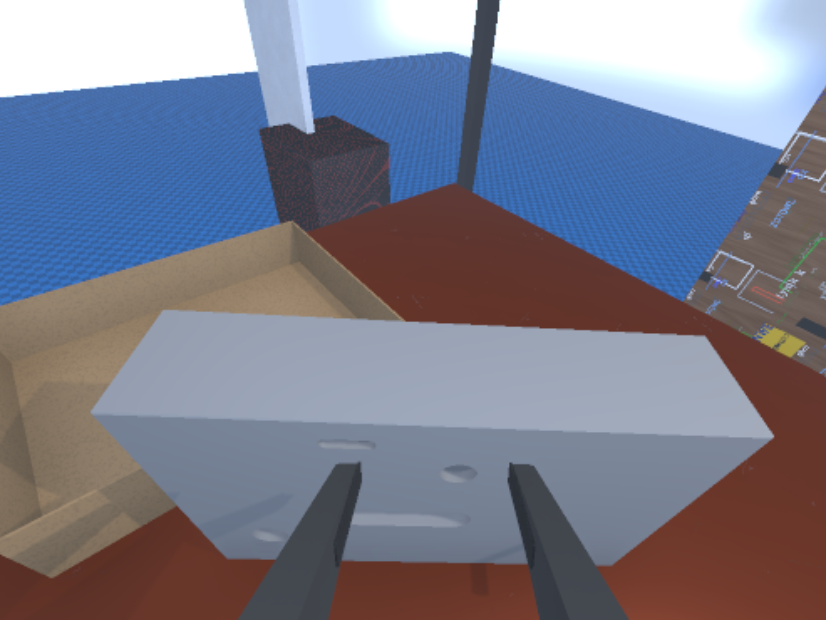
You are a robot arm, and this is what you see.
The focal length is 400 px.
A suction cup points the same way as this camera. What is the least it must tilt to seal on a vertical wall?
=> Approximately 41°
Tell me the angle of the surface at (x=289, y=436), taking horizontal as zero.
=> Approximately 90°
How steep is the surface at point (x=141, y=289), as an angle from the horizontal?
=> Approximately 90°
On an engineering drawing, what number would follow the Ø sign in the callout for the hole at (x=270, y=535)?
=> Approximately 1.7 cm
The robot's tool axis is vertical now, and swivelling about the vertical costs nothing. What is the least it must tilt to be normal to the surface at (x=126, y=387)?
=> Approximately 0°
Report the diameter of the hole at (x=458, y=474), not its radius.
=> Approximately 1.4 cm
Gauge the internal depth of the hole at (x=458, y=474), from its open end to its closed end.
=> Approximately 0.5 cm
